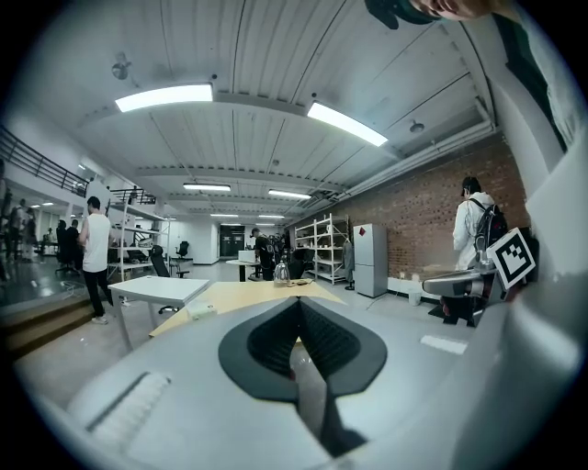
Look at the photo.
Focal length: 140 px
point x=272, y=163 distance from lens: 279.6 centimeters
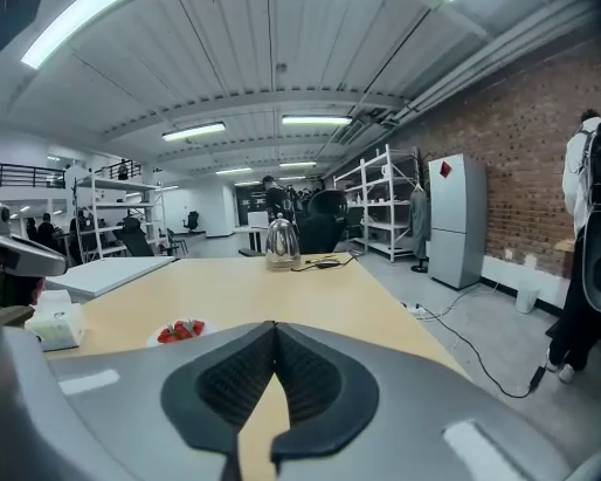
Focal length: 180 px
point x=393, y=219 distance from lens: 282.5 centimeters
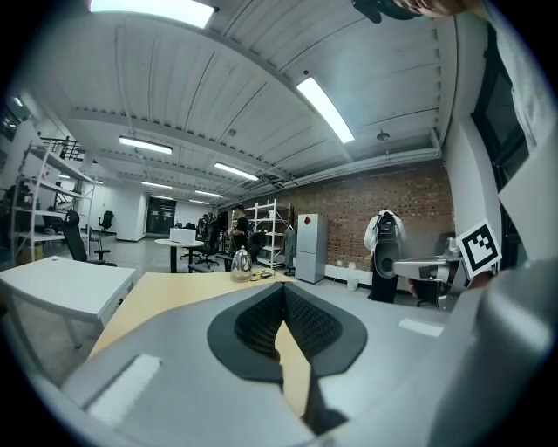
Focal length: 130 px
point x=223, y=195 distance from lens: 540.4 centimeters
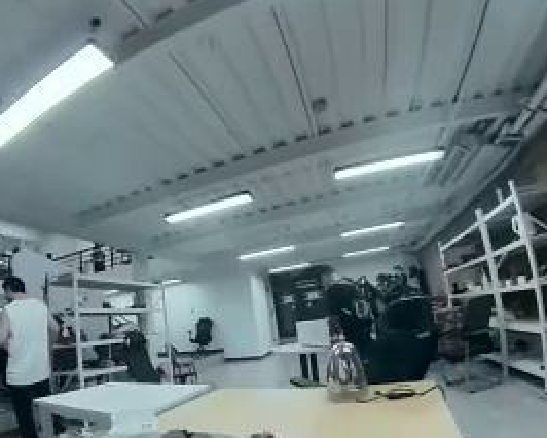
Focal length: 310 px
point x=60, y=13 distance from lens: 140.9 centimeters
